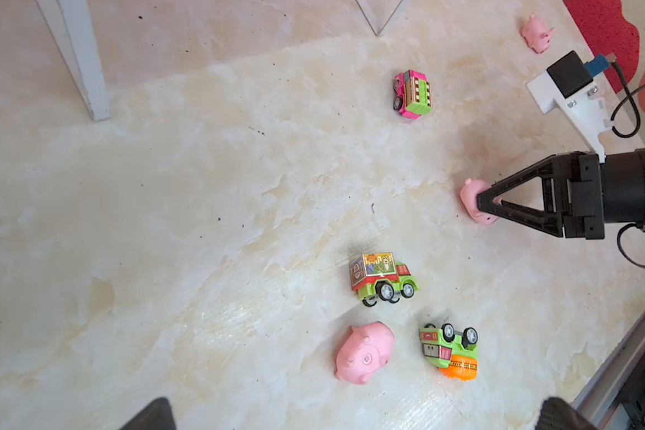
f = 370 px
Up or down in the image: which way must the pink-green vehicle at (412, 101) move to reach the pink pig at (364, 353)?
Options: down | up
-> down
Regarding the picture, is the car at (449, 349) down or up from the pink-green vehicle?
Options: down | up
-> down
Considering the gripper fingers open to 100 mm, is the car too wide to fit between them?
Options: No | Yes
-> No
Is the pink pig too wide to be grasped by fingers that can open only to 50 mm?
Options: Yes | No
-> No
